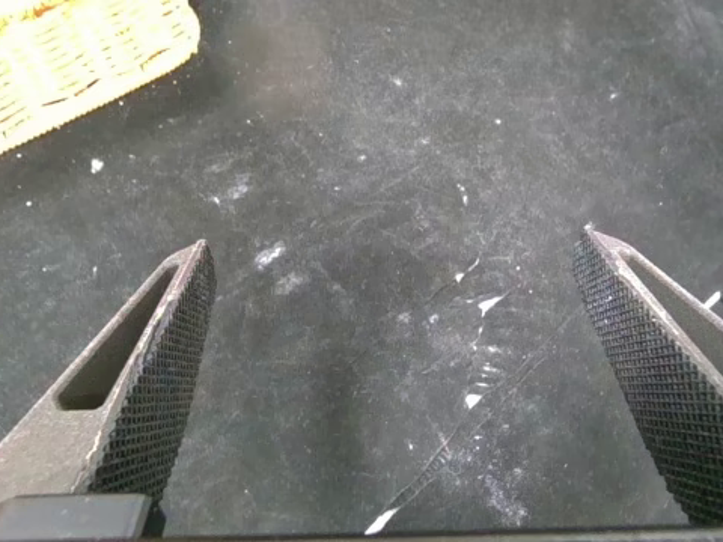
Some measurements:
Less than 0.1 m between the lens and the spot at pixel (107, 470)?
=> Yes
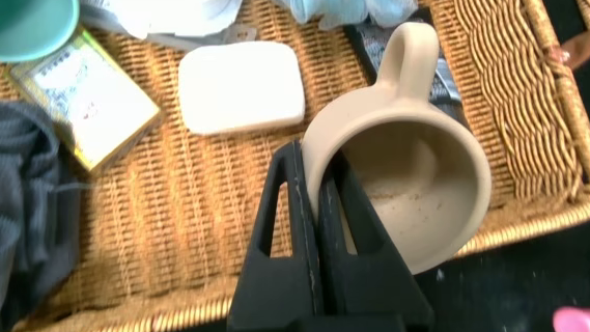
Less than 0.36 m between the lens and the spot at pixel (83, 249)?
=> Yes
